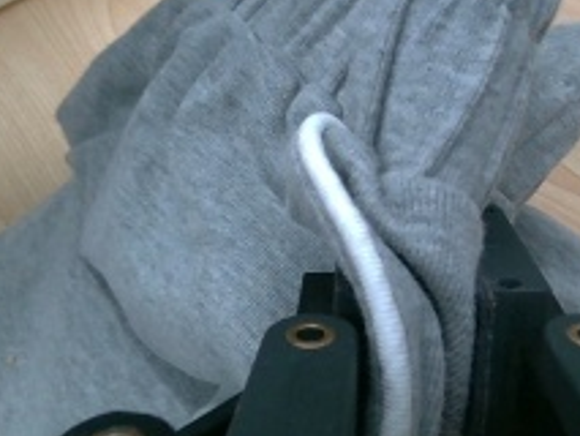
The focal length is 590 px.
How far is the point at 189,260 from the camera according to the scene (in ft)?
0.40

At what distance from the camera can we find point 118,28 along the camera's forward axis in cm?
29.8

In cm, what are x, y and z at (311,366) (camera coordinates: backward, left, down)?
(-6.4, -0.3, 1.6)

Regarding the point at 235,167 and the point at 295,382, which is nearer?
the point at 295,382

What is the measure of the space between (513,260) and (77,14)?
29.1 centimetres

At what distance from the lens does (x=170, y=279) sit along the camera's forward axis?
0.406 ft

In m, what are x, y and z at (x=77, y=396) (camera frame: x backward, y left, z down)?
(-0.161, 0.054, 0.046)

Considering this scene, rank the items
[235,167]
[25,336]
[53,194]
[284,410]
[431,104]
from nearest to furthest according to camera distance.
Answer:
[284,410] < [431,104] < [235,167] < [25,336] < [53,194]

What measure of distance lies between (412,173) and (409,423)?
33 millimetres

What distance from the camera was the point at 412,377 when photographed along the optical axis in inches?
2.81

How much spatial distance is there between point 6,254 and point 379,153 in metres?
0.17

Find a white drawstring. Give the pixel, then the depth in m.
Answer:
[355, 232], 0.077 m

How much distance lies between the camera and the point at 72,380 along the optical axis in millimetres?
168

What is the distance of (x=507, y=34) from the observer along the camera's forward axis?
83mm

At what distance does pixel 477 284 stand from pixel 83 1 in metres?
0.30

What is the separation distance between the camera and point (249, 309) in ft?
0.34

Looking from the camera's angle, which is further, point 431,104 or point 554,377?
point 431,104

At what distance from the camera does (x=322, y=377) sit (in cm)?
6.3
